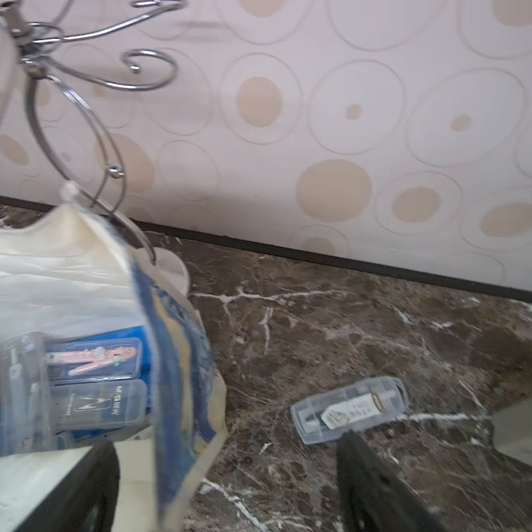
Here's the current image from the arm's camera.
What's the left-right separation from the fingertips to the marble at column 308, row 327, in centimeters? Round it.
right 11cm

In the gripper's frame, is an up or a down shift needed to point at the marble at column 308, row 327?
down

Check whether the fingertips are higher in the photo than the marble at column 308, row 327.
no

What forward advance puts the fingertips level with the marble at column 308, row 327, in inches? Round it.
12in

